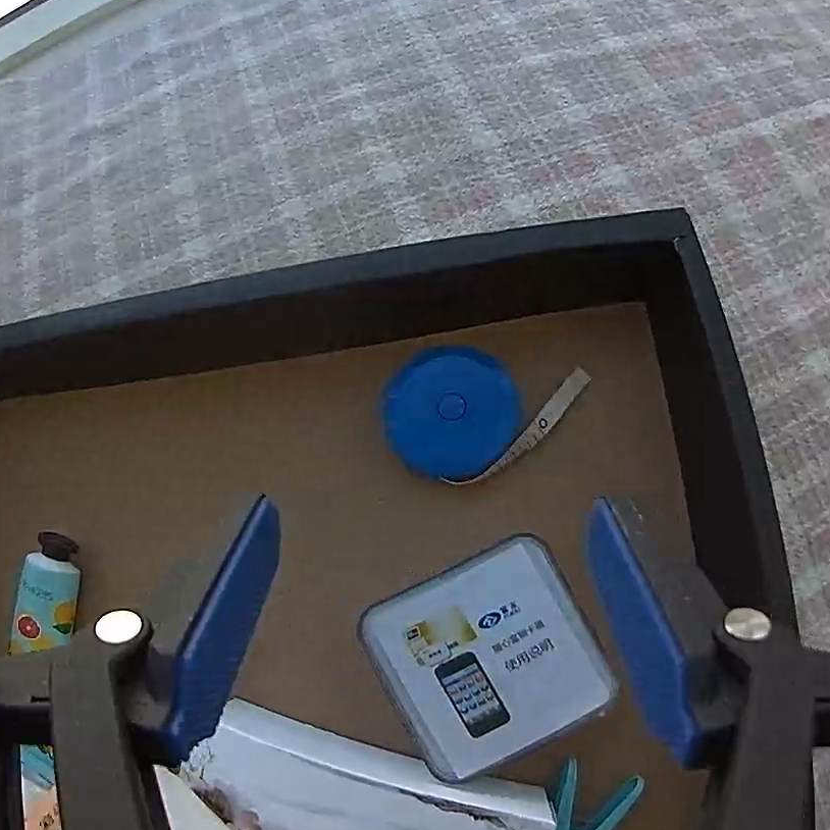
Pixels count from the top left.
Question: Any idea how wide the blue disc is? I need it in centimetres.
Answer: About 5.0 centimeters.

